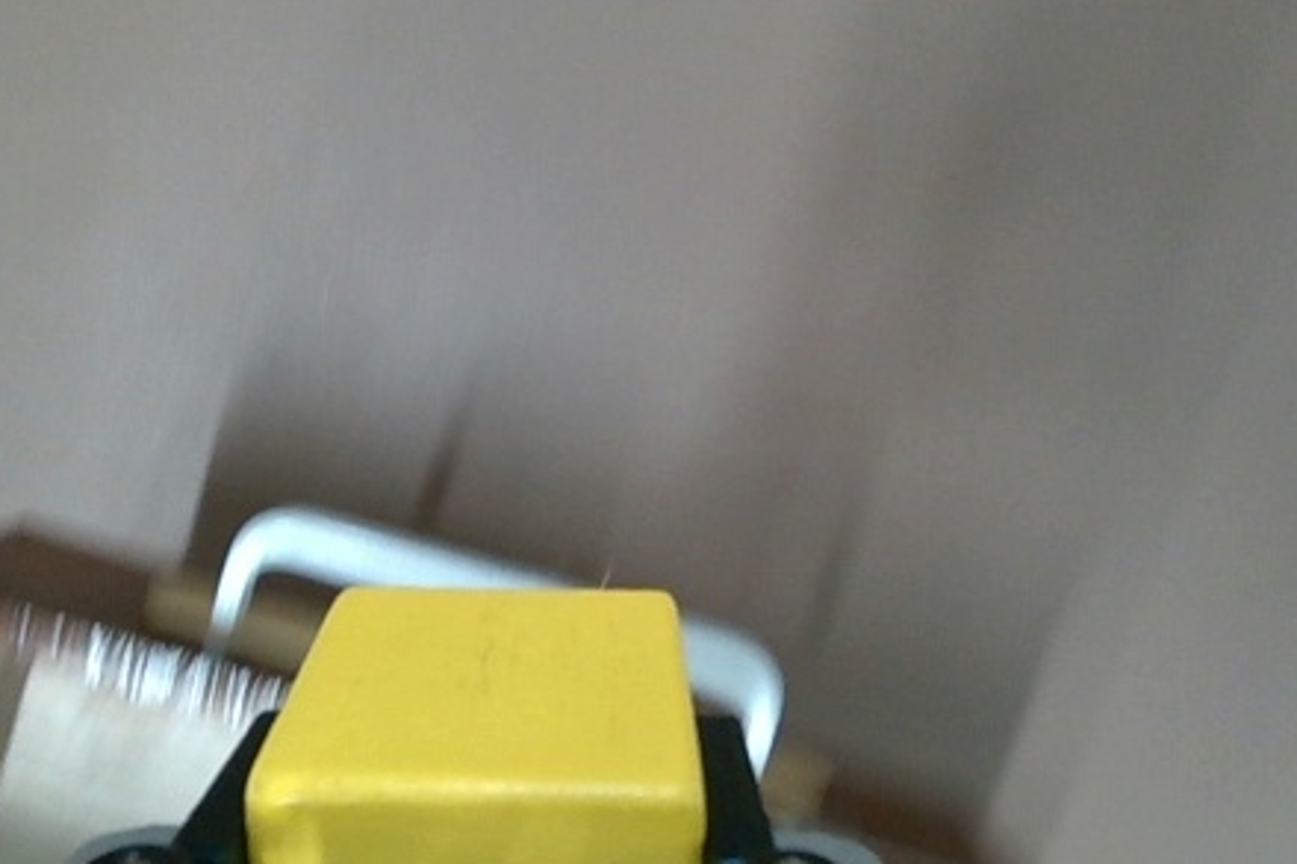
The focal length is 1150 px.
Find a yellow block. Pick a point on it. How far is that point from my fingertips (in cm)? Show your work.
Where the fingertips would meet: at (504, 779), depth ≈ 16.4 cm
Yellow block: at (476, 794), depth ≈ 12.1 cm
Forward = object depth − fingertip depth = 12.1 − 16.4 = -4.3 cm
Right of the fingertips ≈ 0.0 cm
Down from the fingertips ≈ -1.4 cm
Distance = √(forward² + right² + down²) = √((-4.3)² + 0.0² + (-1.4)²) = 4.5 cm
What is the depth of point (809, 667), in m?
0.480
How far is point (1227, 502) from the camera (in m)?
0.466
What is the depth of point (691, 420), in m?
0.472
